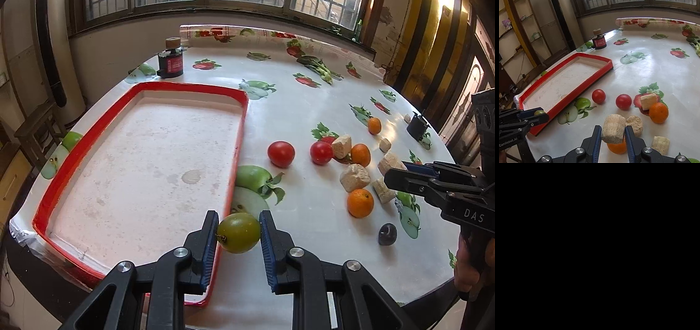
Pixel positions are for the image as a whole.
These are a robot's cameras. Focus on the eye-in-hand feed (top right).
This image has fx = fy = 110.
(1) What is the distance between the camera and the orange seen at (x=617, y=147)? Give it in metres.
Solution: 0.146 metres.
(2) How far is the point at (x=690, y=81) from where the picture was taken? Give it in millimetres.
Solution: 226 millimetres.
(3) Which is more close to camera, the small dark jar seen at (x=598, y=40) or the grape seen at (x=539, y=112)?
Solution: The grape.
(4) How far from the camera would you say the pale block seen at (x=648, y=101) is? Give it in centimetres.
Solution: 19.4 centimetres.
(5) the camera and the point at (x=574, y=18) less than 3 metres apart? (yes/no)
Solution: Yes.
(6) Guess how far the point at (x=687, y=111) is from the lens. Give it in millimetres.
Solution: 172 millimetres.
